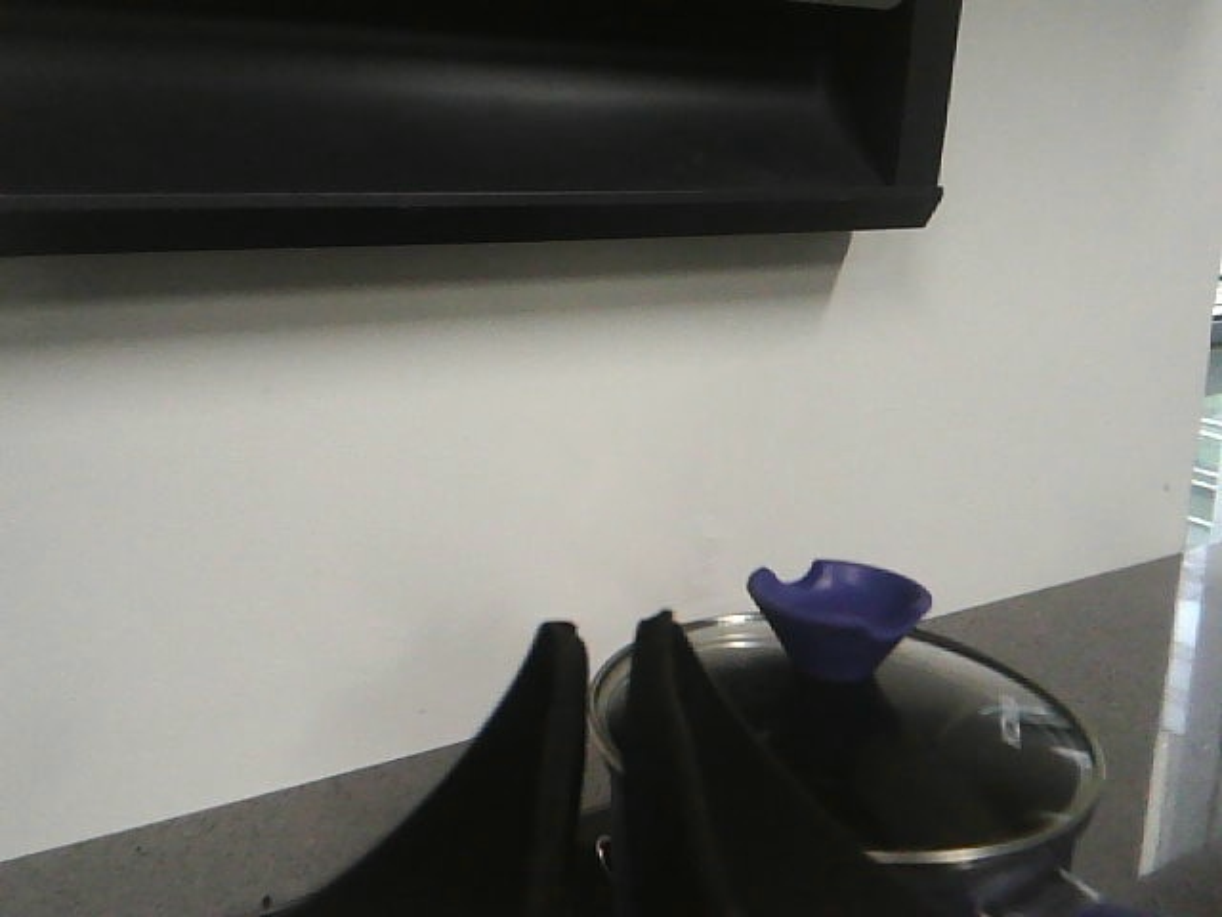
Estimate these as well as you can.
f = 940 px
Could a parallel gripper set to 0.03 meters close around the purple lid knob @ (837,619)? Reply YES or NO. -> NO.
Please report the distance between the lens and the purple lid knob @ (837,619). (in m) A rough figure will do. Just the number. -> 0.30
